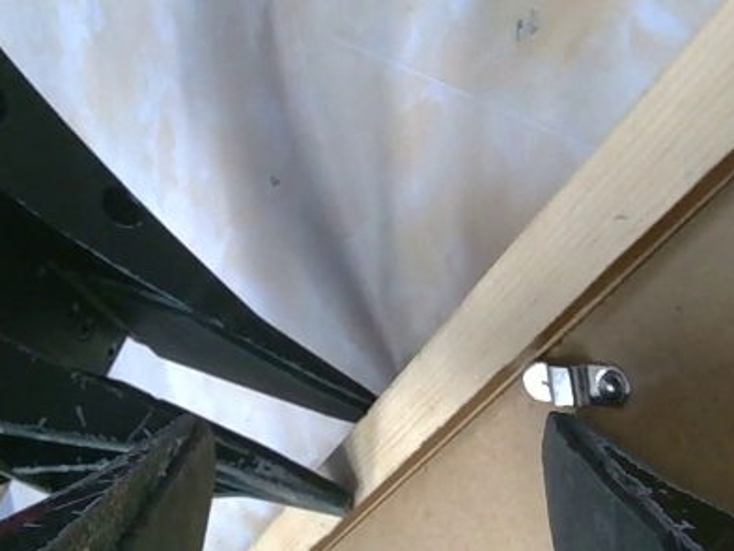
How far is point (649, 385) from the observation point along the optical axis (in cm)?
13.3

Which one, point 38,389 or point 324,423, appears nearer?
point 38,389

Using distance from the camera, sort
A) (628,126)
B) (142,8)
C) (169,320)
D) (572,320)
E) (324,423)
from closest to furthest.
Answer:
(628,126) < (572,320) < (169,320) < (324,423) < (142,8)

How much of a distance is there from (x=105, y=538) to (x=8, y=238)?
0.106 metres

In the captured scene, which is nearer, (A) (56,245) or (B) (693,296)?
(B) (693,296)

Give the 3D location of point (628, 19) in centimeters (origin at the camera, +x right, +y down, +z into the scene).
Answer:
(4.3, -4.2, 13.3)

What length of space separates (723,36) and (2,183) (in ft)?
0.419

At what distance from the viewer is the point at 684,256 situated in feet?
0.404

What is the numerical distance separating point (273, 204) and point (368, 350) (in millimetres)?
54

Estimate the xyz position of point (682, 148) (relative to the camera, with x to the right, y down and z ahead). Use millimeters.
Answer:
(44, -18, 112)

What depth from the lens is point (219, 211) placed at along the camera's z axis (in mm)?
263

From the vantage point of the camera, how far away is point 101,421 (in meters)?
0.165

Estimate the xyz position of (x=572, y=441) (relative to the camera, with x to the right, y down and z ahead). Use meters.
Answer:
(0.033, 0.027, 0.127)

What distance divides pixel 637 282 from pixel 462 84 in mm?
59

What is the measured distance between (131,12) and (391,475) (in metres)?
0.192

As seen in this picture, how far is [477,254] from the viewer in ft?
0.563

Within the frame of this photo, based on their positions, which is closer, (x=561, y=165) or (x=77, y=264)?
(x=561, y=165)

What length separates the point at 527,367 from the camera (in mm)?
153

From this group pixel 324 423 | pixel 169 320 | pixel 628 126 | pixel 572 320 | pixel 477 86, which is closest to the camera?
pixel 628 126

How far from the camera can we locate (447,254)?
17.9 centimetres

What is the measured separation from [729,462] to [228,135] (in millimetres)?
175

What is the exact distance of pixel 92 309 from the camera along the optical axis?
0.206 metres

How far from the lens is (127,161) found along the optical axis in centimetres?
31.6
